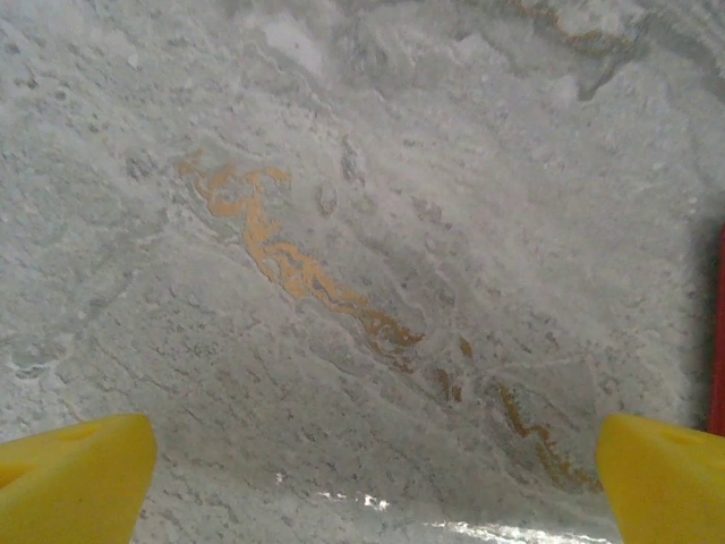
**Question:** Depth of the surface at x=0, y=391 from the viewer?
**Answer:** 114 mm.

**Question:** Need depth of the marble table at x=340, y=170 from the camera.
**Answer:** 105 mm.

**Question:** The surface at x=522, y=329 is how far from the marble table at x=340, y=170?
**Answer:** 56 mm.

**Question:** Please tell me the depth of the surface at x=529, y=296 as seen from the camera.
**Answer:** 101 mm.

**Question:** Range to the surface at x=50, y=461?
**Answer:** 69 mm.

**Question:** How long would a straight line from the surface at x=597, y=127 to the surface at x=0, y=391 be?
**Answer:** 161 mm.

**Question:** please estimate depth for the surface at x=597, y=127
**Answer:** 99 mm.

